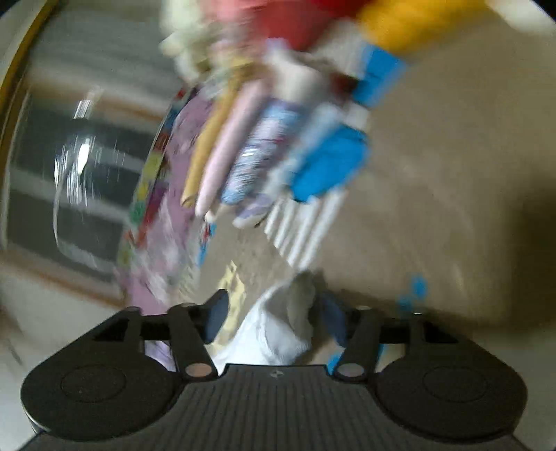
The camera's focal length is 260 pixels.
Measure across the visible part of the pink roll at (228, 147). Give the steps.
Physical size ≈ 2.2 cm
Opposite edges: (216, 141), (238, 152)
Apparent size = √((238 − 216)² + (152 − 141)²) = 25 px
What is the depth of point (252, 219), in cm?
29.7
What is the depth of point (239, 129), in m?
0.202
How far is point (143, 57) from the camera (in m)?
1.236
